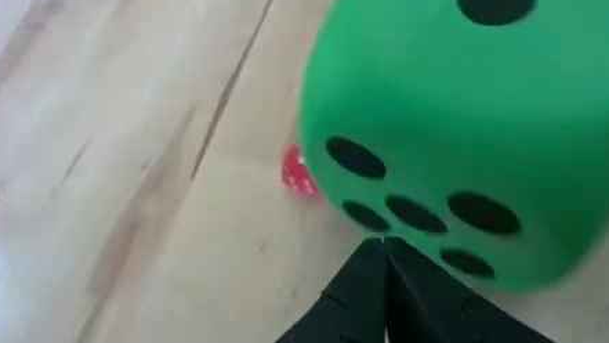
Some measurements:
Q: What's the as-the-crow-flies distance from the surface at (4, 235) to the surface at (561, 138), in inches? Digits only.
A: 7.9
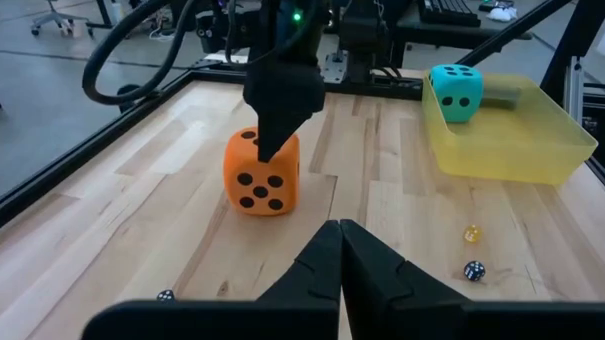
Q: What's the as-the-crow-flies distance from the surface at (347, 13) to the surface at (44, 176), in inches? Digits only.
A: 20.5
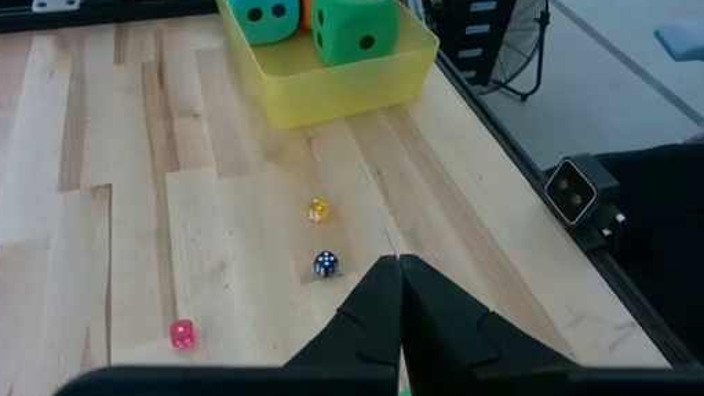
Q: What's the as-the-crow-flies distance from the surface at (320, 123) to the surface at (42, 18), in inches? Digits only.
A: 14.5
